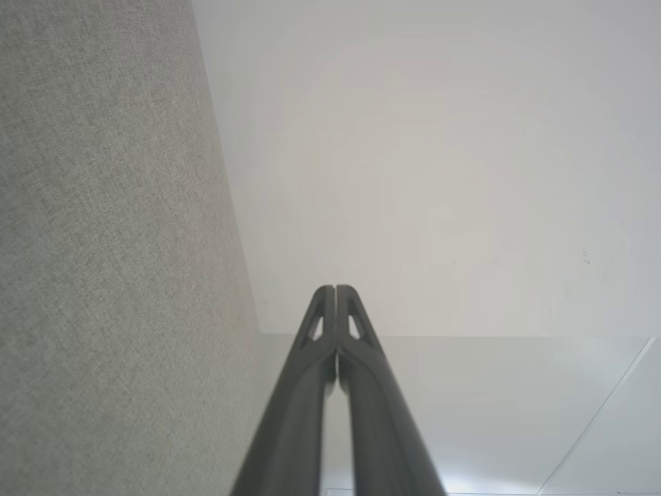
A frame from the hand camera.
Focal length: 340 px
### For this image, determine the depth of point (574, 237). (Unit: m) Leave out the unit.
0.593

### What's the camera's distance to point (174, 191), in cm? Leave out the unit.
25.9

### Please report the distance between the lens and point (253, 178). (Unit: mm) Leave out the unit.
614

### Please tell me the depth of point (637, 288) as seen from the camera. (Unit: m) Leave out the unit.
0.638

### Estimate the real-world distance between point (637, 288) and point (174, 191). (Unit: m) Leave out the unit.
0.829

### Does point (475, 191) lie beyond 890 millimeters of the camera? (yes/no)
no

